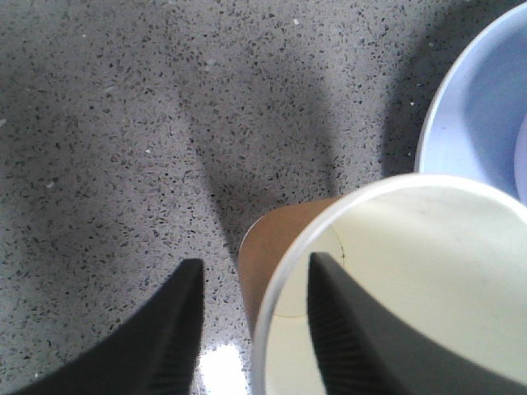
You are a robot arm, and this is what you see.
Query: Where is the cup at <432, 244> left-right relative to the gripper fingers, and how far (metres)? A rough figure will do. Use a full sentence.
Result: In the left-right direction, the cup at <432, 244> is displaced from the claw by 0.06 m right.
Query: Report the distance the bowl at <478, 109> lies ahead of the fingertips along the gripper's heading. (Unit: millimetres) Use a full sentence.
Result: Projected onto the approach axis, the distance from the fingertips to the bowl at <478, 109> comes to 138 mm.
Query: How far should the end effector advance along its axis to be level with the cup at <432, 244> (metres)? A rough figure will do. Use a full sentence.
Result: The axial distance from the jaws to the cup at <432, 244> is 0.02 m.
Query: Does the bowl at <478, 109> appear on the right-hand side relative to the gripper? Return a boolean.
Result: true
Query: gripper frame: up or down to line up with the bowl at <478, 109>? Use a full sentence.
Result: For pointing at the bowl at <478, 109>, the required vertical shift in the gripper's frame is up.
